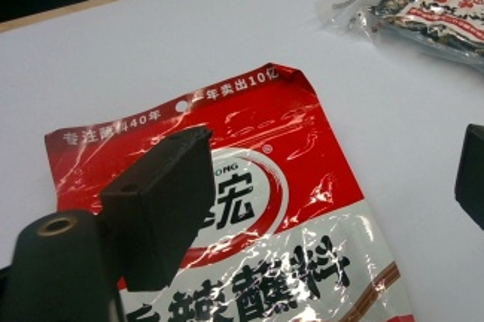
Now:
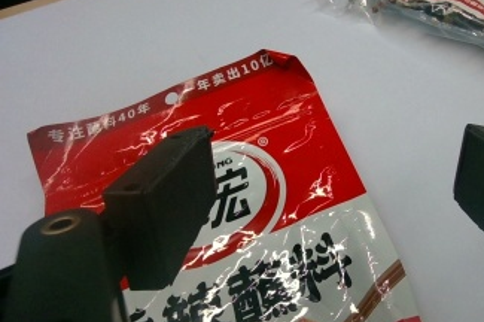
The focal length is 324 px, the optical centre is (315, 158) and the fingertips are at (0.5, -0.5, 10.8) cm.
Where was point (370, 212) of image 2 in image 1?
[368, 217]
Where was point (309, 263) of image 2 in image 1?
[309, 263]
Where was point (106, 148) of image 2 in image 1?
[118, 151]
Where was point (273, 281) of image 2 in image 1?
[274, 279]
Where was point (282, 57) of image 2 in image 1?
[287, 70]
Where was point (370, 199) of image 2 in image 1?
[368, 204]
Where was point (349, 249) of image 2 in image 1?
[347, 251]
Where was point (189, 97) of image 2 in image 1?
[198, 106]
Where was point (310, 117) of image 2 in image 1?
[312, 127]
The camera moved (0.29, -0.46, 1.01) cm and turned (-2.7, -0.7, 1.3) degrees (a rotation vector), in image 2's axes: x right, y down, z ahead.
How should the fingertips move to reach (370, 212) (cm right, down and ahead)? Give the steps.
Match in image 1: (368, 217)
Lens distortion: small
Corrected for the turn = (368, 217) rotated by (2.7, 0.7, -1.3) degrees = (373, 200)
Shift in y = 200 - 212 = -12 px
Pixels from centre = 200 - 158 = 42 px
Depth = (focal length · move down - pixels from centre · move ahead) / shift = (324 · (-0.46) - 42 · 1.01) / (-12) = (-149.04 - 42.42) / (-12) = -191.46 / (-12) = 16.0 cm
Right of the camera = (x - centre x) · depth / focal length = (370 - 315) · 16.0 / 324 = 2.7 cm
Down from the camera = (y - centre y) · depth / focal length = (212 - 158) · 16.0 / 324 = 2.7 cm
From the fingertips = (right, down, depth) - fingertips = (2.7, 2.7, 16.0) - (0.5, -0.5, 10.8) = (2.2, 3.2, 5.2) cm
Is that point where the fingertips would close? no
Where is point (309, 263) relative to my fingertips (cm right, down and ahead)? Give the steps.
Match in image 1: (309, 263)
Lens distortion: small
Corrected for the turn = (309, 263) rotated by (2.7, 0.7, -1.3) degrees = (315, 246)
Shift in y = 246 - 263 = -17 px
Pixels from centre = 246 - 158 = 88 px
Depth = (focal length · move down - pixels from centre · move ahead) / shift = (324 · (-0.46) - 88 · 1.01) / (-17) = (-149.04 - 88.88) / (-17) = -237.92 / (-17) = 14.0 cm
Right of the camera = (x - centre x) · depth / focal length = (309 - 315) · 14.0 / 324 = -0.3 cm
Down from the camera = (y - centre y) · depth / focal length = (263 - 158) · 14.0 / 324 = 4.5 cm
From the fingertips = (right, down, depth) - fingertips = (-0.3, 4.5, 14.0) - (0.5, -0.5, 10.8) = (-0.8, 5.0, 3.2) cm
Is that point where the fingertips would close? no
